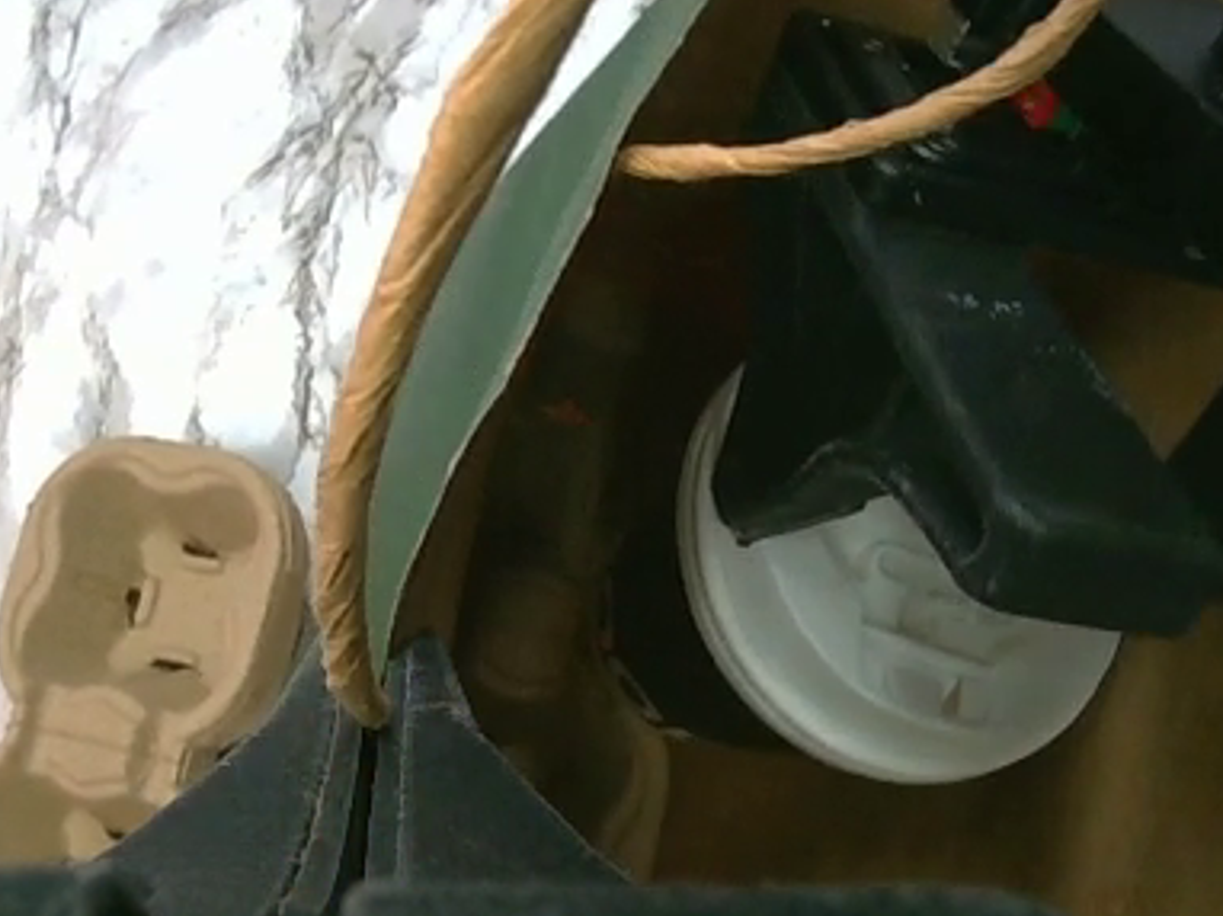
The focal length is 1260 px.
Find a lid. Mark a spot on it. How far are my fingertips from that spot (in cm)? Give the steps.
Where the fingertips would meet: pixel (386, 651), depth ≈ 14.9 cm
Lid: pixel (840, 629), depth ≈ 21.7 cm
Ahead = object depth - fingertip depth = 21.7 - 14.9 = 6.8 cm
Right of the fingertips ≈ 7.5 cm
Down from the fingertips ≈ 0.5 cm
Total distance = √(ahead² + right² + down²) = √(6.8² + 7.5² + 0.5²) = 10.1 cm
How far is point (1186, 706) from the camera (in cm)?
21.6
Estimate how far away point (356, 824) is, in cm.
8.8
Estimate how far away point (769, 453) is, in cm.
19.2
